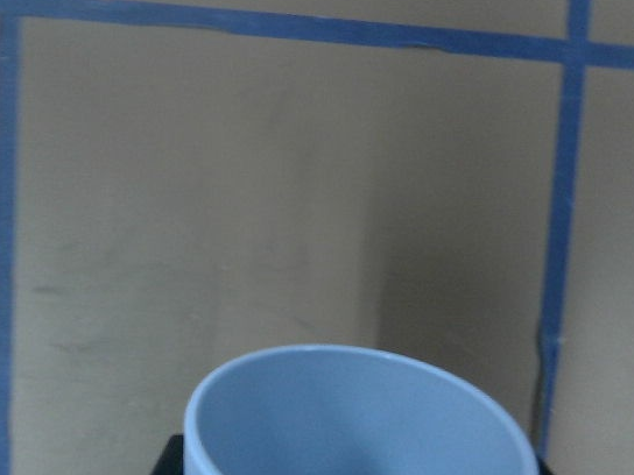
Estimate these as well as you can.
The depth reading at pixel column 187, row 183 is 22.8 centimeters.
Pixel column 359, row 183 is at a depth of 23.2 centimeters.
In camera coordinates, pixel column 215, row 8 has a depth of 22.4 centimeters.
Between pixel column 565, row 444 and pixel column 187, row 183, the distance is 20.4 centimeters.
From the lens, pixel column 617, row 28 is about 23.2 centimeters away.
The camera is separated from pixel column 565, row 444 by 24.4 centimeters.
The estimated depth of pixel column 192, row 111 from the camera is 22.6 centimeters.
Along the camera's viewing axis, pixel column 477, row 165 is 23.4 centimeters out.
